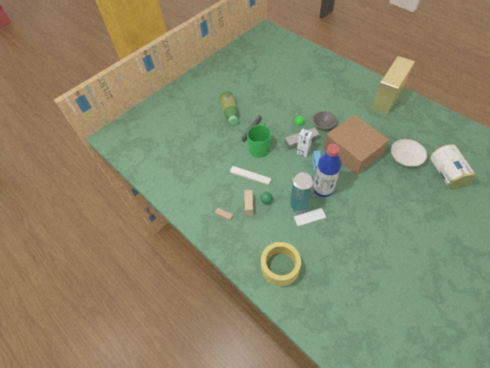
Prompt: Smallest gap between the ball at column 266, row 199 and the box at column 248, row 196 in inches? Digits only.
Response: 1

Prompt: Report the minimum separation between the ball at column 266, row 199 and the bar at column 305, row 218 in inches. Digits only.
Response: 3

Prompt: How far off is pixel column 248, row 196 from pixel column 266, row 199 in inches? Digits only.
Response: 2

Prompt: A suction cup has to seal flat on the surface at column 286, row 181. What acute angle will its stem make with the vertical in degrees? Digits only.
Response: 0

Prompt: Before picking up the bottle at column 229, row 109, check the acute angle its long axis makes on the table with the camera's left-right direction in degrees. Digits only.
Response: 77

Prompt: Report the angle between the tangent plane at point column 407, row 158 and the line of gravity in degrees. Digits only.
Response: 90

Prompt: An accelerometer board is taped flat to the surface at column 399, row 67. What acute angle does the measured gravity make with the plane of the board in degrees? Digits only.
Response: 90

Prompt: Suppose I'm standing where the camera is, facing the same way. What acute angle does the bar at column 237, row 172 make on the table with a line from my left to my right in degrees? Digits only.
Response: 23

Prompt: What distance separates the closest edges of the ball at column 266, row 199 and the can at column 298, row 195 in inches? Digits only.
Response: 2

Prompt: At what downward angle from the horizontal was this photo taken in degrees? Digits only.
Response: 57

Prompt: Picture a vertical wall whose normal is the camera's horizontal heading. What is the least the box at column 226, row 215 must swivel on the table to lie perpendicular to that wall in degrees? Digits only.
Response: 58

